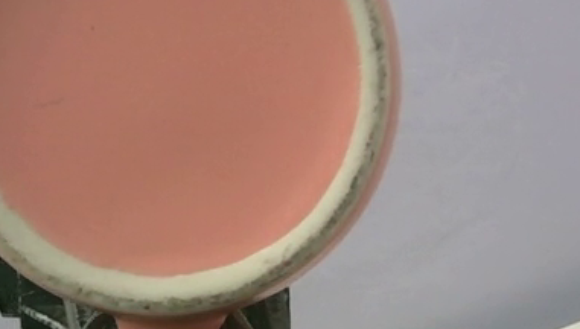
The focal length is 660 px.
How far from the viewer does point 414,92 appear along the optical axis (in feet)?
2.673

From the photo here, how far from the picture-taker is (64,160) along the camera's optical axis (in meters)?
0.079

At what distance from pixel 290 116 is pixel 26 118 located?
3.3cm

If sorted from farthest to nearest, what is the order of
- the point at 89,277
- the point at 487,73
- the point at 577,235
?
the point at 577,235
the point at 487,73
the point at 89,277

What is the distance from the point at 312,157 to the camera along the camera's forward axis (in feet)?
0.270

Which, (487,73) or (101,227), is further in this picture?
(487,73)

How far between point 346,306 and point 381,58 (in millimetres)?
788

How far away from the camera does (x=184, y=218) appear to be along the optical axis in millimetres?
81

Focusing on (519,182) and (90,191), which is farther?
(519,182)

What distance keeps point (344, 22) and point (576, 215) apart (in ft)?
2.859

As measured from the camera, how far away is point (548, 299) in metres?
0.893

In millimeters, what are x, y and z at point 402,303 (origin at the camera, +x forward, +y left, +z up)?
(857, -138, -178)

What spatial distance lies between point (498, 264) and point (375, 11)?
0.840 m

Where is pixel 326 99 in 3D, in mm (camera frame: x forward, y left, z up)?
(82, -4, 8)

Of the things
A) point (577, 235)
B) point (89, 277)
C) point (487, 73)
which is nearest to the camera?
point (89, 277)

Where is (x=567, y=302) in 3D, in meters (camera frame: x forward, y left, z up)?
(0.898, -0.347, -0.179)

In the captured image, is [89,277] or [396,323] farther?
[396,323]

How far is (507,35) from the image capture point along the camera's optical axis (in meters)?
0.825

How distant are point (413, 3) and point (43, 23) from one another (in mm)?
755

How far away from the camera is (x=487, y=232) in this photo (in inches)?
33.96

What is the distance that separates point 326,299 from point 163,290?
775 millimetres

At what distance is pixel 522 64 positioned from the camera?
0.834 m

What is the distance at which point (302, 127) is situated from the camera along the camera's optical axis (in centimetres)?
8.2
